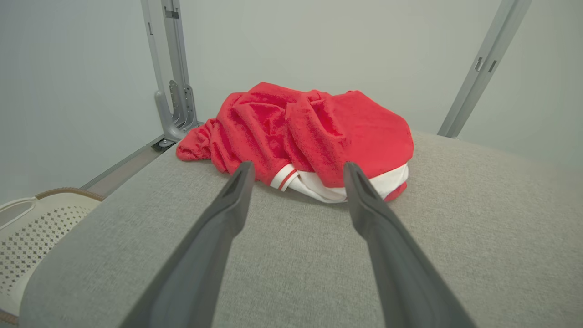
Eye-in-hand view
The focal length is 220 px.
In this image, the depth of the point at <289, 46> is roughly 74 cm.
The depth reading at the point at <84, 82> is 53 cm.
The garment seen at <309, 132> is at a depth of 24 cm.
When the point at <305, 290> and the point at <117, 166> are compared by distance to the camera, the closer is the point at <305, 290>.
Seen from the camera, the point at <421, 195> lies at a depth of 28 cm.
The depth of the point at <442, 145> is 41 cm.
